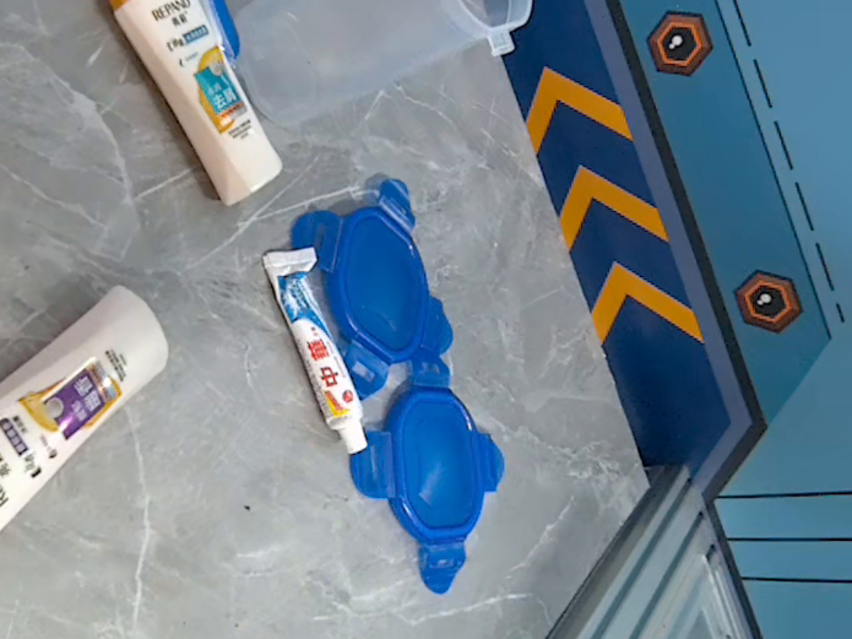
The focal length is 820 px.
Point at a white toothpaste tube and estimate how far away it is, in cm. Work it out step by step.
Pixel: (287, 264)
Opposite edges: (286, 251), (347, 449)
Size in the image = √((347 - 286)² + (449 - 251)²) = 207 px
Physical size ≈ 10.2 cm
Depth = focal length × physical size / size in the image = 820 × 10.2 / 207 = 40.4 cm
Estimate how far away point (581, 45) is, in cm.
66.7
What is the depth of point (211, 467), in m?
0.38
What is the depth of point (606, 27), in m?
0.65
